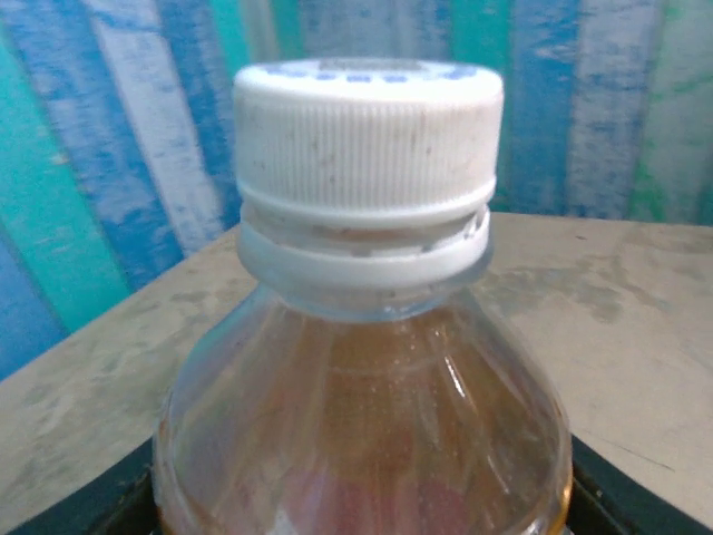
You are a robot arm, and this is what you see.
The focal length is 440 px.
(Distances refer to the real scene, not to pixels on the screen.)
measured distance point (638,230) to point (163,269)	63.3 cm
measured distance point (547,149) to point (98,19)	59.7 cm
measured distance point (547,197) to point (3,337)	70.7 cm
